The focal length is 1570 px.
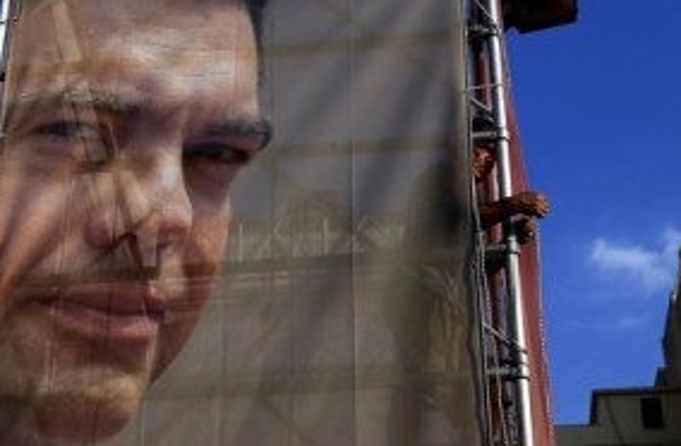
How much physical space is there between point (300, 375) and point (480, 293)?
1.94 m

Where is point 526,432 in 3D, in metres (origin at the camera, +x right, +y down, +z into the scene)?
(1.68, 1.90, 14.34)

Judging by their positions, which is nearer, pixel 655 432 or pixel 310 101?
pixel 310 101

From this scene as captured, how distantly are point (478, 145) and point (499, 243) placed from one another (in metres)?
1.20

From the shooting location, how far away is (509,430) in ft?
49.3

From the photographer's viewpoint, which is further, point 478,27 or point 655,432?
point 655,432

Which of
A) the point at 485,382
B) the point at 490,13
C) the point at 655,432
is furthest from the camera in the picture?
the point at 655,432

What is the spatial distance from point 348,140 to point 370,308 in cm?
210

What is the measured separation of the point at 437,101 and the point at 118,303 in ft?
13.2

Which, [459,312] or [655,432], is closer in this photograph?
[459,312]

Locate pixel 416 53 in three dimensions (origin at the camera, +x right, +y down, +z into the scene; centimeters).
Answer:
(82, -185, 1727)

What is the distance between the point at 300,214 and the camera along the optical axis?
53.5 feet

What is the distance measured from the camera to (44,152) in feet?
56.1

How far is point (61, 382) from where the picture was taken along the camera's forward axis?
15591 millimetres

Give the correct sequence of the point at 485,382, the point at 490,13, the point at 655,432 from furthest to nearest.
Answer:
the point at 655,432 > the point at 490,13 > the point at 485,382

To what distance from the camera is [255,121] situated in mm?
17021

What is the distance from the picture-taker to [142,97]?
1731cm

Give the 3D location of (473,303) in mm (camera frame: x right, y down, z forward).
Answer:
(1296, 785, 15425)

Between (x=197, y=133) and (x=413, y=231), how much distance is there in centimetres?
273

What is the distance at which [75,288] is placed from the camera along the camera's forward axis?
16.2m

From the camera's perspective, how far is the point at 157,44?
17.7 m

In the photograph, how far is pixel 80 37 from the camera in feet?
58.8

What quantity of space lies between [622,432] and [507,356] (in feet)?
109
